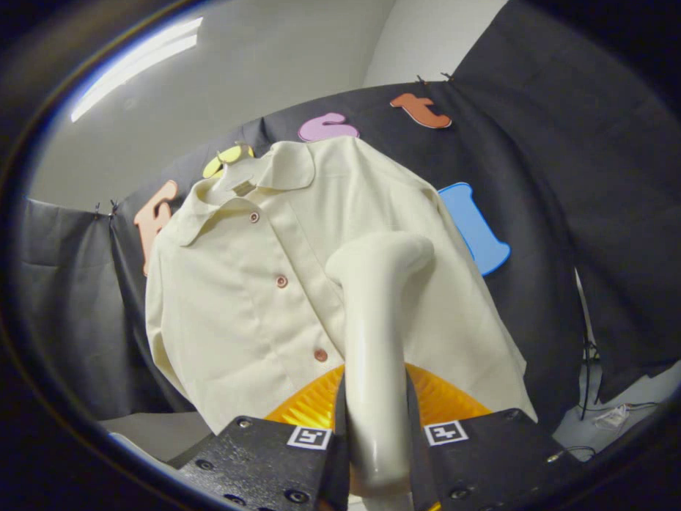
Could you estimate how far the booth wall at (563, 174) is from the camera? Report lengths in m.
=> 0.511 m
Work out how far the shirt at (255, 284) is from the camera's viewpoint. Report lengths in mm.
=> 255 mm
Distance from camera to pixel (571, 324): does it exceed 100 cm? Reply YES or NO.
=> NO
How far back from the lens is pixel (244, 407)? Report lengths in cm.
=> 20.1 cm
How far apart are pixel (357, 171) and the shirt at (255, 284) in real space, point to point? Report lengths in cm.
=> 21.0 cm
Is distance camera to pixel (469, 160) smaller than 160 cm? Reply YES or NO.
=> YES
